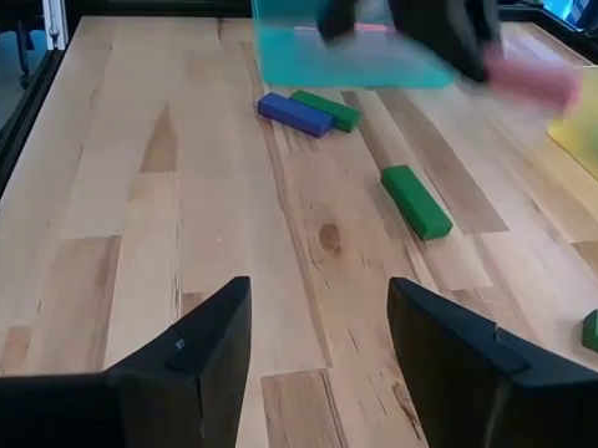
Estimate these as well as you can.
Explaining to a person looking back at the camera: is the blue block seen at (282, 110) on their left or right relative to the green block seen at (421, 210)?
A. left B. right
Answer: B
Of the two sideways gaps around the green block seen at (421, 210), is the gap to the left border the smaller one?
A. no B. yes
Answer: A
